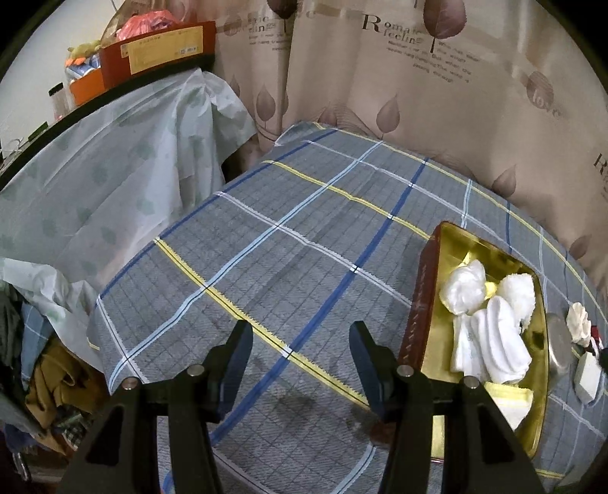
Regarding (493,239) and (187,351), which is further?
(493,239)

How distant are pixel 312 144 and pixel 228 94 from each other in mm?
418

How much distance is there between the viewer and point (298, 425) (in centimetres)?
14.7

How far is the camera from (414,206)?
312mm

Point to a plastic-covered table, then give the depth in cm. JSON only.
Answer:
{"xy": [114, 152], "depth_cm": 41.1}

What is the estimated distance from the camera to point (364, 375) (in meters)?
0.086

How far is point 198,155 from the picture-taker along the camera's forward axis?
2.051ft

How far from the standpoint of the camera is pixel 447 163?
15.31 inches

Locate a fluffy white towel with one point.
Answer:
(519,293)

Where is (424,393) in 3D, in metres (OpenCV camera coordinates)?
(0.041, 0.043, 0.060)

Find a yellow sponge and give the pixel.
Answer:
(509, 399)

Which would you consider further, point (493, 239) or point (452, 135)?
point (452, 135)

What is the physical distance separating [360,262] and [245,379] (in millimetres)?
164

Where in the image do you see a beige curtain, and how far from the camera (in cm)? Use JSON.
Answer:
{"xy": [418, 95], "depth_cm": 33.0}

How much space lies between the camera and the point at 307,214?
28.9 cm

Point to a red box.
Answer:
(160, 49)

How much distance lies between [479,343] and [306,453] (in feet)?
0.593

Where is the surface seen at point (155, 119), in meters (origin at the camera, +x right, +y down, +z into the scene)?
(-0.395, -0.390, 0.460)

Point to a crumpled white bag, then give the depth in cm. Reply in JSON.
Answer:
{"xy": [464, 289], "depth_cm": 18.7}

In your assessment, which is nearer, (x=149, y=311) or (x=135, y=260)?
(x=149, y=311)

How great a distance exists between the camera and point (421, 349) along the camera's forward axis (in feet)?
0.472

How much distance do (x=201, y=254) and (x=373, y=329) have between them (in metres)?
0.194

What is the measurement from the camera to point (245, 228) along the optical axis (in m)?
0.269
